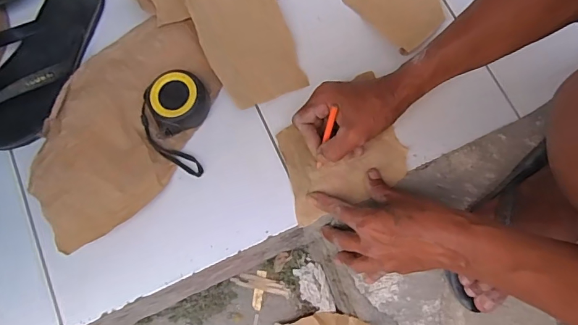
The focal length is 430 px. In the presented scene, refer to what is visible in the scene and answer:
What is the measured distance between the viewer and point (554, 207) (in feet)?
1.523

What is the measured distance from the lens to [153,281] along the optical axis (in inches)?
20.18

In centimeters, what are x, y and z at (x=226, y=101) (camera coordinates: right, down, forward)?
(-7.9, -7.8, 55.8)

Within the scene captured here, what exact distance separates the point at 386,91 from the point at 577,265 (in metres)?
0.244

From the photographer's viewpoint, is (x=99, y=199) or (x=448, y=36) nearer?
(x=448, y=36)

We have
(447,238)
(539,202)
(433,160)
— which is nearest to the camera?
(447,238)

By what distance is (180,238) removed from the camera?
526mm

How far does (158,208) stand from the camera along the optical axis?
53.4cm

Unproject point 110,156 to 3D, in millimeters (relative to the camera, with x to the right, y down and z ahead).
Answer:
(-210, -8, 523)

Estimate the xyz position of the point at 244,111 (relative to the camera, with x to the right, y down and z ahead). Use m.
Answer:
(-0.057, -0.065, 0.555)

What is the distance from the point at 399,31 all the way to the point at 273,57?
178 millimetres

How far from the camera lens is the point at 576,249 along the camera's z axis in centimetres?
33.2

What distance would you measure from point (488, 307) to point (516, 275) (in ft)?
0.618

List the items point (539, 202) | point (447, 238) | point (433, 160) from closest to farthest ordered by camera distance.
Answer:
point (447, 238) < point (539, 202) < point (433, 160)

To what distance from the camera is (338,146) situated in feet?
1.584

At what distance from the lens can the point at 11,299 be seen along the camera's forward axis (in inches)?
20.22

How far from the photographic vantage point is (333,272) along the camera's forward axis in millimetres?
585

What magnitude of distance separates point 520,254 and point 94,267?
1.482 feet

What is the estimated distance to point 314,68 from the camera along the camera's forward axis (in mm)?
567

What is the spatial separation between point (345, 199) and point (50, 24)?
0.446 meters

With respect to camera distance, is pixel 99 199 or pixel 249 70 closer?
pixel 99 199

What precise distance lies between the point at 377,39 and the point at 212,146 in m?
0.262

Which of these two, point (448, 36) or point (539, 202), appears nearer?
point (448, 36)
